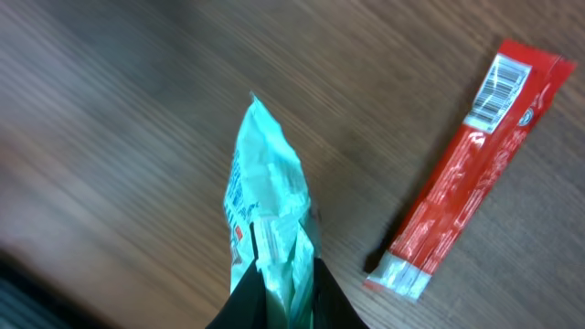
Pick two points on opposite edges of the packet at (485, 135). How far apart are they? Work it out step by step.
Actual span ≈ 14.4 cm
Edge pixels: (387, 288), (541, 50)
Apparent span = √((541 - 387)² + (288 - 50)²) = 283 px
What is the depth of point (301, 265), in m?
0.078
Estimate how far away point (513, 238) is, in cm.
16.1
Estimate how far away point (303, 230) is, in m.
0.081
